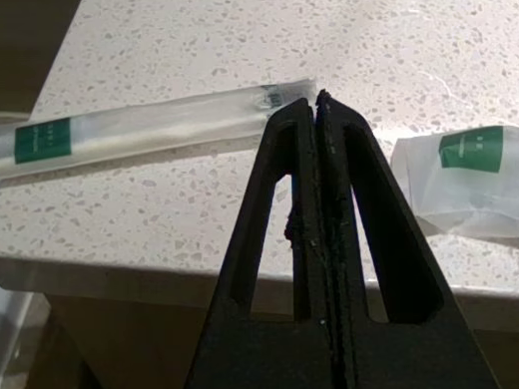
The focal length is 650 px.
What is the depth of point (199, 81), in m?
0.367
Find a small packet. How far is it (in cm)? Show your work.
Location: (484, 177)
Edge pixels: (488, 127), (491, 238)
Apparent span = √((491 − 488)² + (238 − 127)²) = 111 px
Physical span ≈ 5.1 cm
Distance = focal length × physical span / apparent span = 650 × 5.1 / 111 = 29.9 cm
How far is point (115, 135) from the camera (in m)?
0.324
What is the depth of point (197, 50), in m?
0.382
